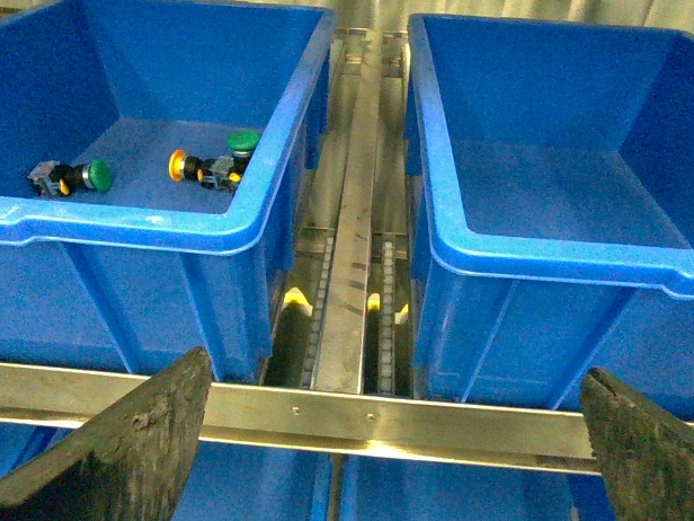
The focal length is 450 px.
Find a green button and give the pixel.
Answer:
(237, 143)

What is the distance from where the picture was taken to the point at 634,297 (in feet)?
0.771

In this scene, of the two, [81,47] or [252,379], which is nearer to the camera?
[252,379]

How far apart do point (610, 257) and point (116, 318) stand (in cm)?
29.8

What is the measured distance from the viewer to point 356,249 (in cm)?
43.9

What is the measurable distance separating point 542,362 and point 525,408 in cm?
4.2

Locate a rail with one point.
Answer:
(358, 274)

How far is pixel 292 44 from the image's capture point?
24.00 inches

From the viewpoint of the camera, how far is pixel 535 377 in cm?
30.7

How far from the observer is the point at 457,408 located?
1.037 feet

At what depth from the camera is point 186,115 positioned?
0.671 metres

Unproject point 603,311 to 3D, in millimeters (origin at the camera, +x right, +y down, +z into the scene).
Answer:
(146, 29, 252)

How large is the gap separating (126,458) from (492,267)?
196mm

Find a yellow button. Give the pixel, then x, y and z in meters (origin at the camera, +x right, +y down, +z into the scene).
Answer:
[185, 165], at (-0.197, -0.116, 0.552)

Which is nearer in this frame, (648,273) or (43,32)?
(648,273)

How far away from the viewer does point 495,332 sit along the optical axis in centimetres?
26.7

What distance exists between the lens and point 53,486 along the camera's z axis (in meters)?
0.059

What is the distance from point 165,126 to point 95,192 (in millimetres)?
173

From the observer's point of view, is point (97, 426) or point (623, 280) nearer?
point (97, 426)

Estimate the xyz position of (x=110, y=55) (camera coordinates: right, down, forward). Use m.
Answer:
(-0.326, -0.282, 0.626)
